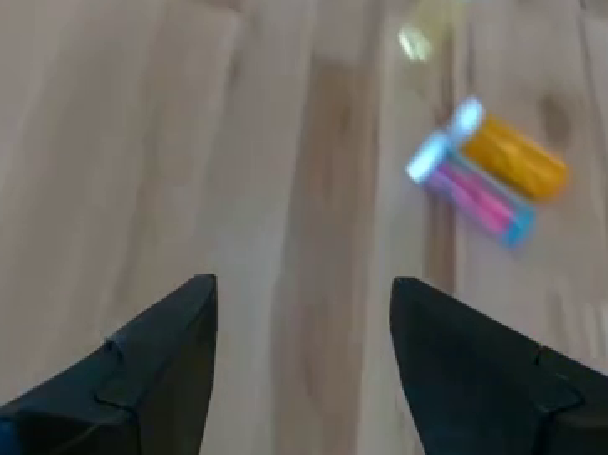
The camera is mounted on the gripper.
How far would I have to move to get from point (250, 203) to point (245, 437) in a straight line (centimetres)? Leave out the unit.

10.8

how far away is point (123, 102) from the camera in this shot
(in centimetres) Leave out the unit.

27.4

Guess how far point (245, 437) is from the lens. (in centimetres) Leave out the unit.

22.8

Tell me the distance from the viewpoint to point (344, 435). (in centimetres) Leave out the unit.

23.8

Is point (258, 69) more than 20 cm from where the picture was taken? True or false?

True.

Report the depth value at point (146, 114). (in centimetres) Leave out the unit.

27.5

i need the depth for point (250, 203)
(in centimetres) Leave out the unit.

26.9

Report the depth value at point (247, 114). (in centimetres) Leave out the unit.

28.8

